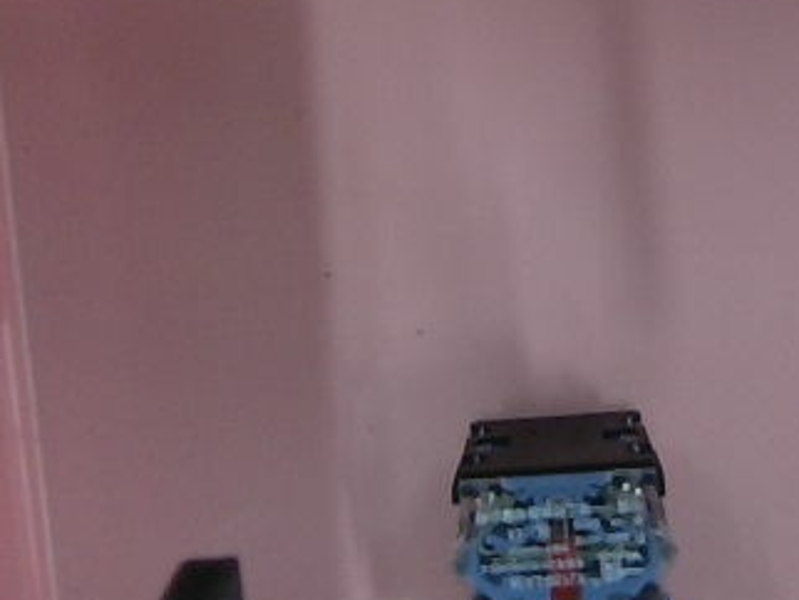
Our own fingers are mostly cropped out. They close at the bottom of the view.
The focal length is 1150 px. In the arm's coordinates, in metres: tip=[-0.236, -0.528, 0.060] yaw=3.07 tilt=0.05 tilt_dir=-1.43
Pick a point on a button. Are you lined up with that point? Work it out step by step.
Button: at (559, 561)
Spot straight below the gripper: (577, 512)
Error right in the image ≈ -0.002 m
Error up in the image ≈ -0.007 m
Image right, in the arm's axes = (cos(yaw), sin(yaw)) = (cos(3.07), sin(3.07)) = (-0.997, 0.072)
Image up, in the arm's axes = (-sin(yaw), cos(yaw)) = (-0.072, -0.997)
Move = error right · image right + error up · image up = -0.002 · (-0.997, 0.072) + (-0.007) · (-0.072, -0.997) = (0.002, 0.007) m
Goal = tip + move = (-0.236, -0.528) + (0.002, 0.007) = (-0.234, -0.521) m
Distance to move = √(0.002² + 0.007²) = 0.007 m
Lined up (within 0.02 m)? 0.007 < 0.02, so yes
